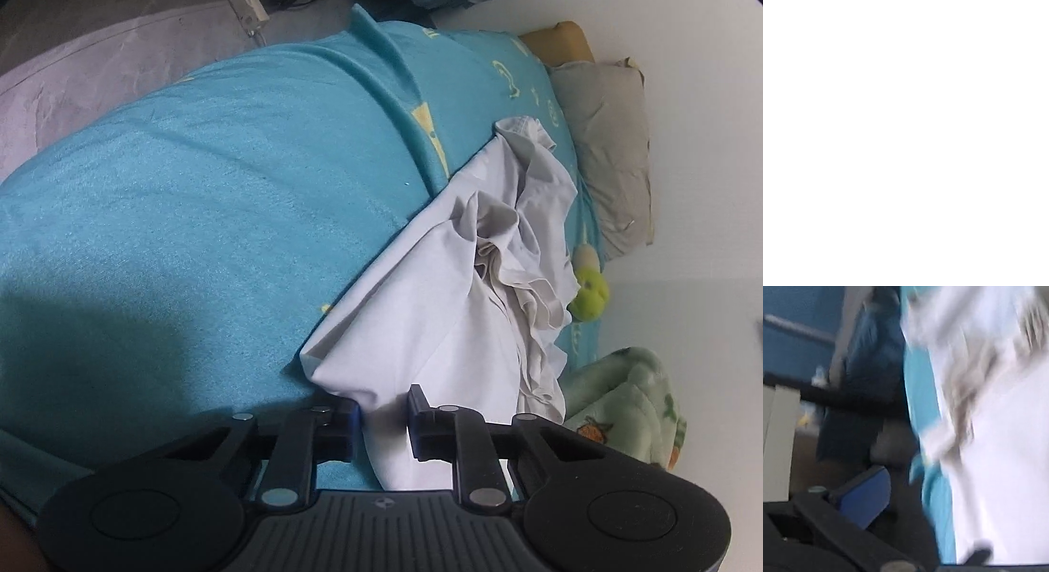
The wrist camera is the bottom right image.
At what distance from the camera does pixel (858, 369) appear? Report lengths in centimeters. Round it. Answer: 123 cm
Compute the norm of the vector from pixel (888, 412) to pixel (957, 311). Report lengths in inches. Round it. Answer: 28 in
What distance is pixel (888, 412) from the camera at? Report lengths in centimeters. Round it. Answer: 109 cm
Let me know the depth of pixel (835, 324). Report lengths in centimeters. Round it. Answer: 153 cm
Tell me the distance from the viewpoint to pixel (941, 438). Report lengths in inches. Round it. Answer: 14 in
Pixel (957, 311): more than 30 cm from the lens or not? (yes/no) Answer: yes
